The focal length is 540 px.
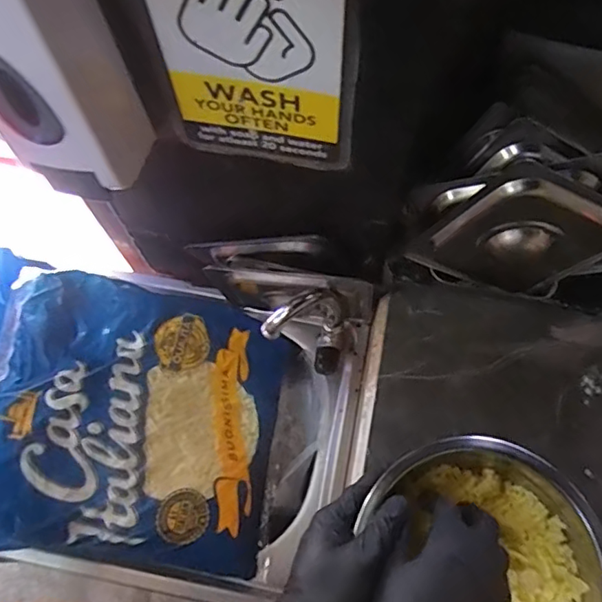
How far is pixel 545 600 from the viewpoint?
42.6 centimetres

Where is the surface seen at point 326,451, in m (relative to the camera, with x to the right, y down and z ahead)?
(0.031, 0.176, 0.641)

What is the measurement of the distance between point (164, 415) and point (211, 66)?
384 mm

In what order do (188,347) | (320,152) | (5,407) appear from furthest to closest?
1. (188,347)
2. (5,407)
3. (320,152)

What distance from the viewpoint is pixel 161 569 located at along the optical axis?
57.3 cm

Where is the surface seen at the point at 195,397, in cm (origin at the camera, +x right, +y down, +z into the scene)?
(-11.9, 10.9, 62.6)

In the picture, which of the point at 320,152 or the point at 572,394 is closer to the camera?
the point at 320,152

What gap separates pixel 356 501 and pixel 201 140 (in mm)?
312

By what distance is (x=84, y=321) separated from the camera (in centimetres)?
61.1

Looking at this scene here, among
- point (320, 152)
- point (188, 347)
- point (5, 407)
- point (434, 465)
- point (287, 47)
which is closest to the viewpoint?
point (287, 47)

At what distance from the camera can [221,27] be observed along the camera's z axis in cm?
33.2

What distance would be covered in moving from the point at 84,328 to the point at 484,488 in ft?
1.452

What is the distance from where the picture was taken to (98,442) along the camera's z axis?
0.578 meters

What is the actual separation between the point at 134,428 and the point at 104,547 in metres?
0.116

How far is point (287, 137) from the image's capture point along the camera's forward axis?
41.7 centimetres

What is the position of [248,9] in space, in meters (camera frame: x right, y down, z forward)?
(-0.031, -0.173, 0.315)

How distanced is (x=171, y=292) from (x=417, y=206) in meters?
0.321

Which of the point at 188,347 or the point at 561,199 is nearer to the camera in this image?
the point at 561,199

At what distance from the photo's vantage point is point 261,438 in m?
0.636

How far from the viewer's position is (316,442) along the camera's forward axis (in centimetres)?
64.8

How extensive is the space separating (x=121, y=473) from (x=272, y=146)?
1.209 ft

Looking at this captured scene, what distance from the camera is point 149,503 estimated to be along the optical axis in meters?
0.562

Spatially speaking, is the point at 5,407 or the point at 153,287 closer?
the point at 5,407
